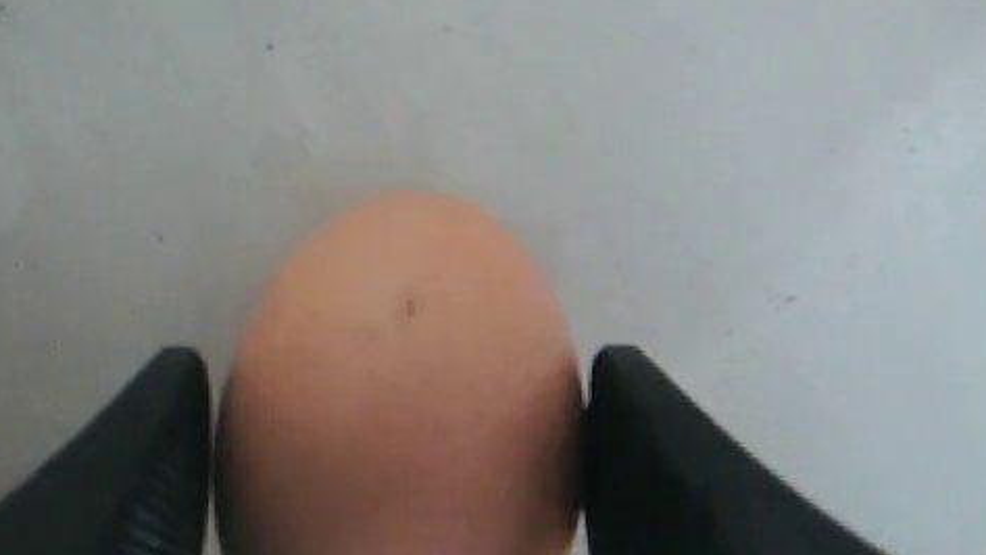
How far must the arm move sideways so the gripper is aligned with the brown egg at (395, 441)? 1 mm left.
